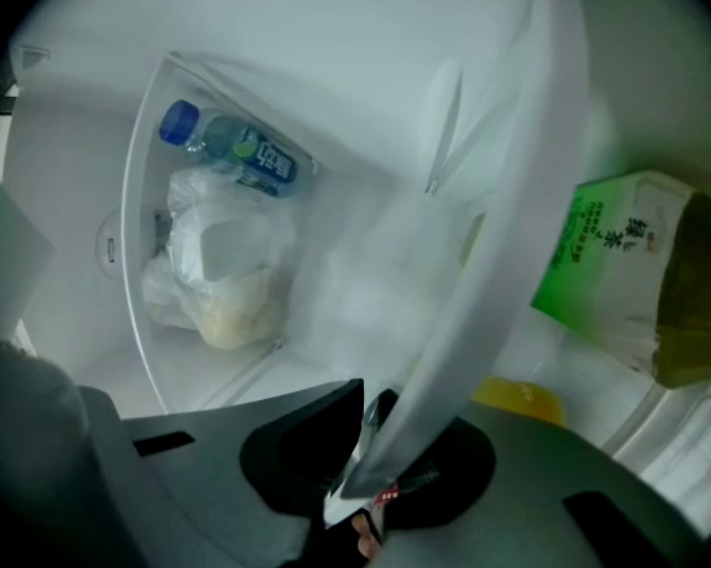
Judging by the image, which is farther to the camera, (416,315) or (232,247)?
(416,315)

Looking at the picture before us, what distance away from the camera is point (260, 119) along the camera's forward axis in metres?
0.163

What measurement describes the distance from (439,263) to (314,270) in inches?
9.02

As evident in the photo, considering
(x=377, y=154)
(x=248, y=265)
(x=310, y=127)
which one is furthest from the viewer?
(x=248, y=265)

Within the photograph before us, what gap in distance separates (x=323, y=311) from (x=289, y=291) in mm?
83

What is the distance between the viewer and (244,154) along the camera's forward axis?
175mm

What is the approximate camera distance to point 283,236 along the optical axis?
340 mm

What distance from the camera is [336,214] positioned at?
0.336 m

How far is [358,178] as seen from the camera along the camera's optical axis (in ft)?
1.019

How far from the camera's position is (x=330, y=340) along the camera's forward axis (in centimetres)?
39.8

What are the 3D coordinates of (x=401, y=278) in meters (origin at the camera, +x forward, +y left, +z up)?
(0.326, -0.079, 0.010)

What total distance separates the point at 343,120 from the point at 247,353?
0.434 meters

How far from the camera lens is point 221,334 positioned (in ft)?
0.840

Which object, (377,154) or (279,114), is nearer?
(279,114)

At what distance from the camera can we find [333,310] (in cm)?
38.0

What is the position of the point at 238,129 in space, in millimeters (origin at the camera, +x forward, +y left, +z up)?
(155, 125, 157)

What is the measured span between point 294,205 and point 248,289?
0.540 ft

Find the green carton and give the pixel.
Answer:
(607,270)
